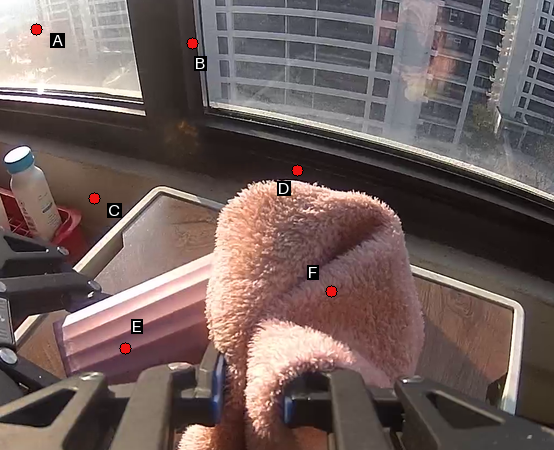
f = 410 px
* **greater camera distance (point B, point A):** point A
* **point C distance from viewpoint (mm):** 538
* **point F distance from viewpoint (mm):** 136
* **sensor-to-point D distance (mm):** 443
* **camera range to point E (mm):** 157
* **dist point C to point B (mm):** 261
